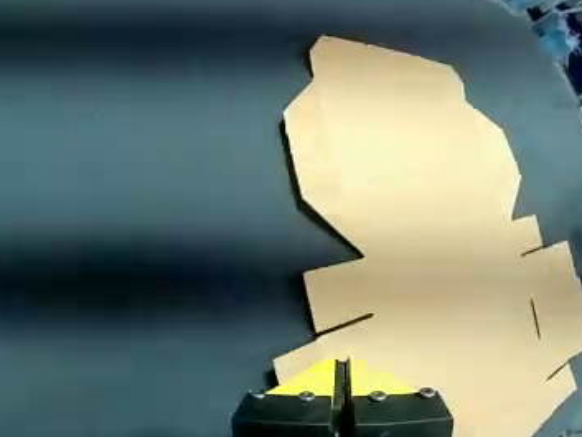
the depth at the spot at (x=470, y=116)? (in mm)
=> 317 mm
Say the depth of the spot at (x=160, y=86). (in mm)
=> 204 mm
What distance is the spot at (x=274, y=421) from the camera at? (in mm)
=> 74 mm
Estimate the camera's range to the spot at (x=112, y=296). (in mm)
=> 161 mm
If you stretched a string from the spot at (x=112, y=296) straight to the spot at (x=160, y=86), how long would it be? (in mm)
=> 131 mm
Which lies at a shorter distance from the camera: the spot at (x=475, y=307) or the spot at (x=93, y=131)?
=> the spot at (x=93, y=131)
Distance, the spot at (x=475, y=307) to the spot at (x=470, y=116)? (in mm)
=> 198 mm
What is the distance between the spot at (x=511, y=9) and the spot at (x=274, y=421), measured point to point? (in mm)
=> 4178 mm
